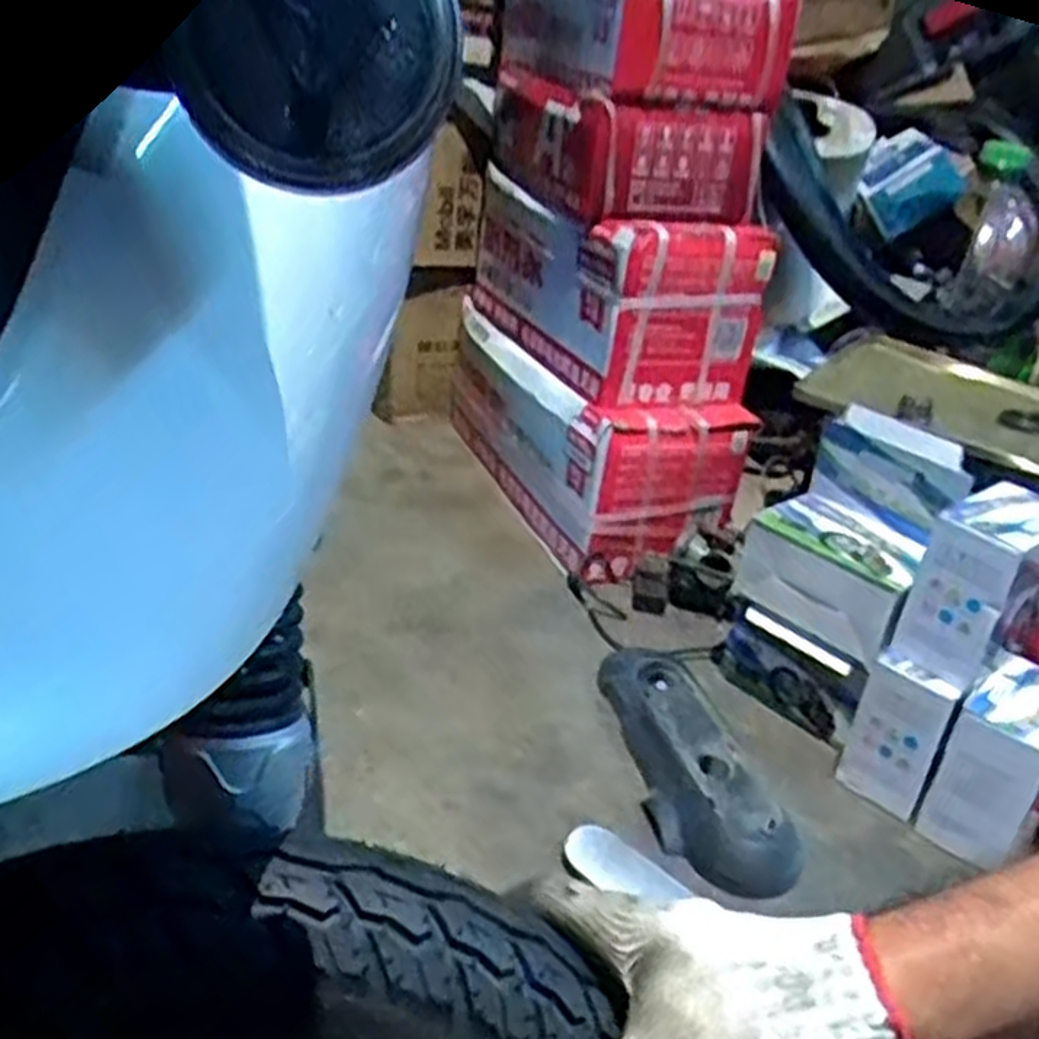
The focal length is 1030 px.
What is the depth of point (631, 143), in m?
1.185
